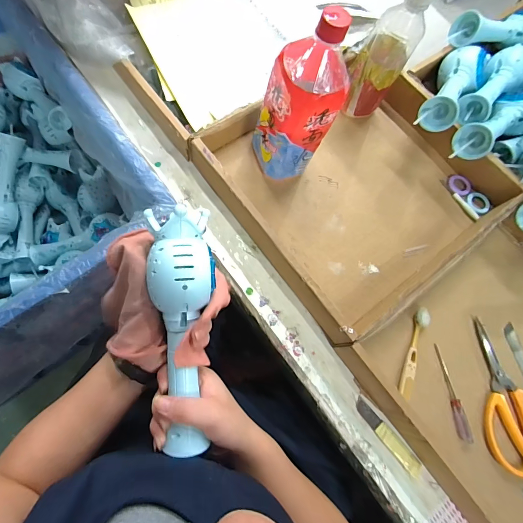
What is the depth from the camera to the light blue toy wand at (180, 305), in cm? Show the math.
Edge pixels: (178, 203), (188, 457)
True span across the line of sight ≈ 24.3 cm
Span in pixels = √((188 − 178)² + (457 − 203)²) = 254 px
Focal length ≈ 320 px
Depth = focal length × true span / span in pixels = 320 × 24.3 / 254 = 30.6 cm
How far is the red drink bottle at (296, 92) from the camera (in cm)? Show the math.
Edge pixels: (335, 5), (276, 180)
True span across the line of sight ≈ 23.8 cm
Span in pixels = √((335 − 276)² + (180 − 5)²) = 185 px
Depth = focal length × true span / span in pixels = 320 × 23.8 / 185 = 41.2 cm
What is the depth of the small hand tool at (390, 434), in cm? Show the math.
Edge pixels: (357, 399), (419, 475)
True span across the line of sight ≈ 12.6 cm
Span in pixels = √((419 − 357)² + (475 − 399)²) = 98 px
Depth = focal length × true span / span in pixels = 320 × 12.6 / 98 = 41.1 cm
